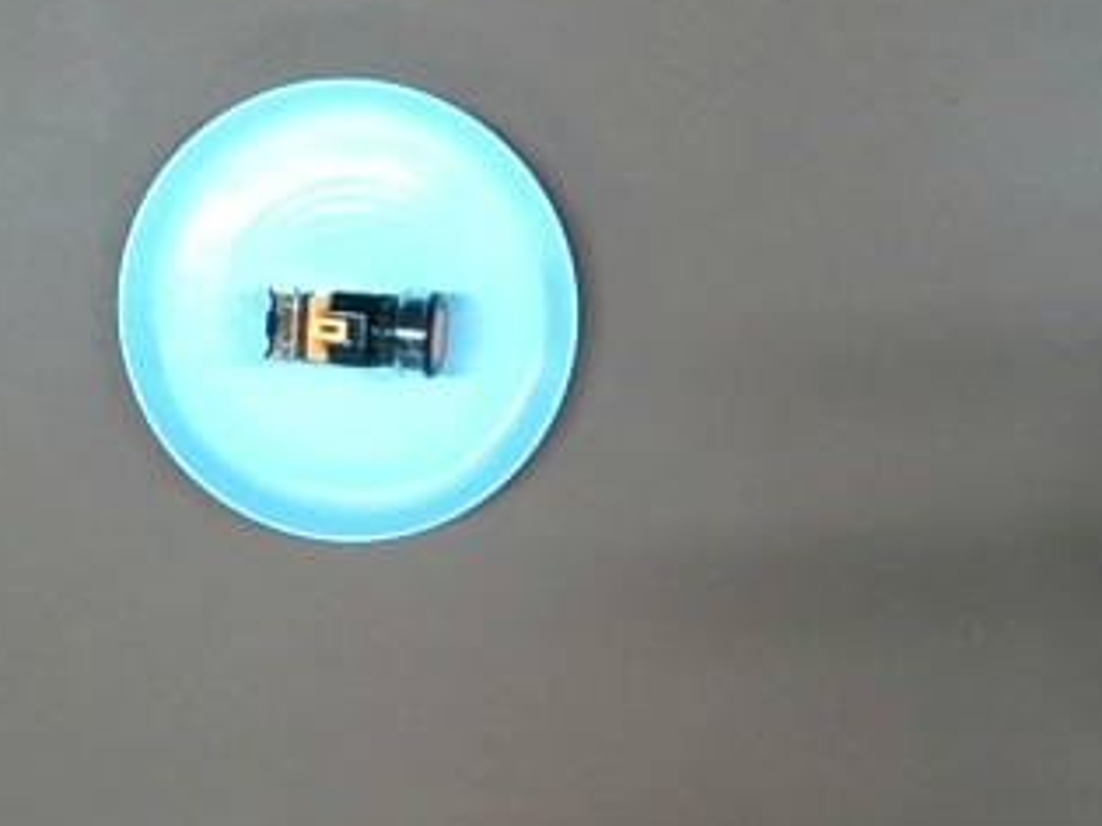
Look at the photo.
1. How far away from the viewer does the blue plate sit (cm)?
56.6 centimetres
2. Would the blue plate go between two walls 11 centimetres apart? (yes/no)
no
